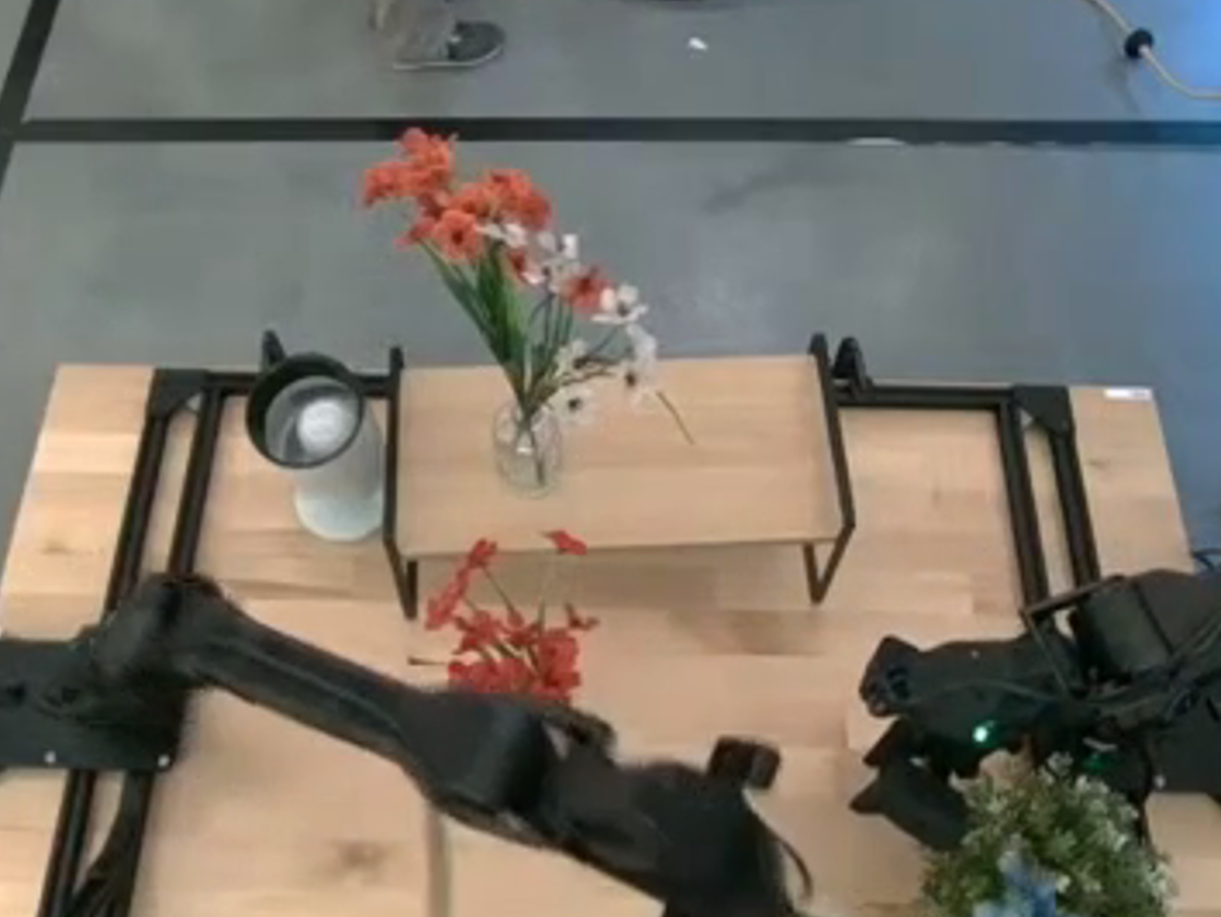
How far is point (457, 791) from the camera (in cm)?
61.2
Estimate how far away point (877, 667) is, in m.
0.801
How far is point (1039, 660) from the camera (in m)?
0.710
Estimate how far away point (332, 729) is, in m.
0.631
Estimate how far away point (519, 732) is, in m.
0.628
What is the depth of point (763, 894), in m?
0.641
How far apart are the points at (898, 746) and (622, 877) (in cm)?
32.4
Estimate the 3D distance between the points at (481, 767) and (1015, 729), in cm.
39.3
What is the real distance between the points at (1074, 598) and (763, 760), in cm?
23.4
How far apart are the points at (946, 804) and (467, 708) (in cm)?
36.3
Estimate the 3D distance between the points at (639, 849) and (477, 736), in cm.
11.4
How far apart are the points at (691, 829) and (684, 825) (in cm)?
0.5
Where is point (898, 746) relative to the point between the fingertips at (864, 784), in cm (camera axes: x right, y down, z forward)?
2.8, -3.1, 0.0
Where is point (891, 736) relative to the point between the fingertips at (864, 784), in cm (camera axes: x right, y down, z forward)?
2.2, -4.0, -0.2
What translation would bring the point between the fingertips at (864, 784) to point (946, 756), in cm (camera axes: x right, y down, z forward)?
3.9, -3.7, -8.7
